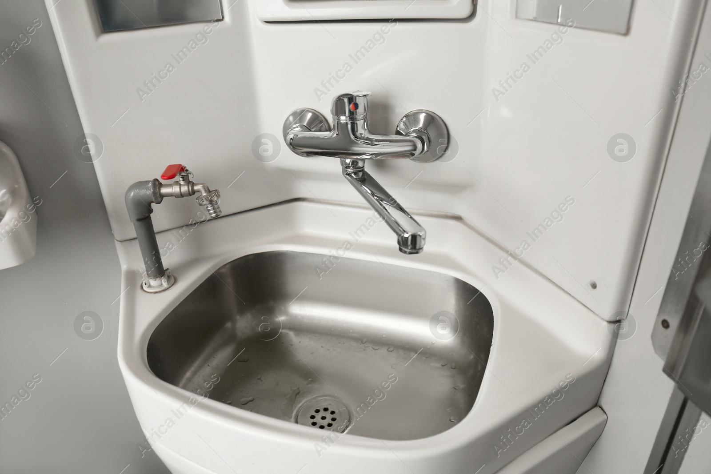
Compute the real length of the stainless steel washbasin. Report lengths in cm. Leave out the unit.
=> 41.0
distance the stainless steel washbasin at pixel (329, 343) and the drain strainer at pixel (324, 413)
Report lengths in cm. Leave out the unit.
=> 10.8
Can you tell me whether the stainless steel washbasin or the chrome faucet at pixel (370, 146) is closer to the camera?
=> chrome faucet
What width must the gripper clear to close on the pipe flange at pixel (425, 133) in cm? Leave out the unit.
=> 6.1
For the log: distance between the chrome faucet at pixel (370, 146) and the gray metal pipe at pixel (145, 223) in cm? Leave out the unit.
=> 26.6
